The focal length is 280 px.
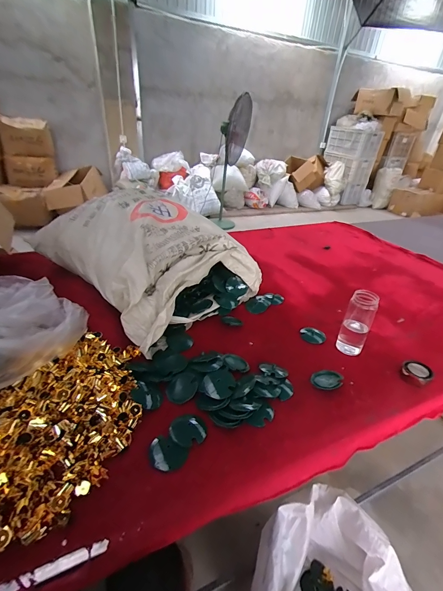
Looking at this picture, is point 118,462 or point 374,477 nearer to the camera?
point 118,462

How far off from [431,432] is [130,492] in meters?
1.46

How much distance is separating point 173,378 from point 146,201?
2.054 ft

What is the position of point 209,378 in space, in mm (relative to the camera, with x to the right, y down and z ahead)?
(-30, 207, 704)

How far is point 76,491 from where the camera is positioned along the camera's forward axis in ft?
1.54

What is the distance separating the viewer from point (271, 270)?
1135mm

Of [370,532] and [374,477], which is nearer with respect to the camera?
[370,532]

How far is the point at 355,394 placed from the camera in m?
0.69

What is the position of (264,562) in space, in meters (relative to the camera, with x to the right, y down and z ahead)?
(0.106, 0.653, 0.689)

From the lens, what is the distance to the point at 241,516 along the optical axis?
1.03 m

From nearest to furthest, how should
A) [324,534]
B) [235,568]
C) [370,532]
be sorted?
[370,532] → [324,534] → [235,568]

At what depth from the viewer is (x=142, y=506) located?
18.14 inches

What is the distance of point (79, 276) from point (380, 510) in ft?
4.80

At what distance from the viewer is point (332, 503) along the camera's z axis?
2.408 ft

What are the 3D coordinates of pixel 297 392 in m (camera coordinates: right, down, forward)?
(0.186, 0.236, 0.685)

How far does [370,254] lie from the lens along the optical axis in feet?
4.75

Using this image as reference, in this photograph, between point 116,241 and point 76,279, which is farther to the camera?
point 76,279

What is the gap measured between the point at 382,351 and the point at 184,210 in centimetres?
77.7

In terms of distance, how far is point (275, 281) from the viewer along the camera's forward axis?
43.75 inches

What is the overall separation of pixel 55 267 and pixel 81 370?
535 mm

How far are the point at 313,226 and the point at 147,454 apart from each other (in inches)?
64.68

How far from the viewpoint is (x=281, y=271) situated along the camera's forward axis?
44.94 inches

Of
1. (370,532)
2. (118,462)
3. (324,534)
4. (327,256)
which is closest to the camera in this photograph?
(118,462)
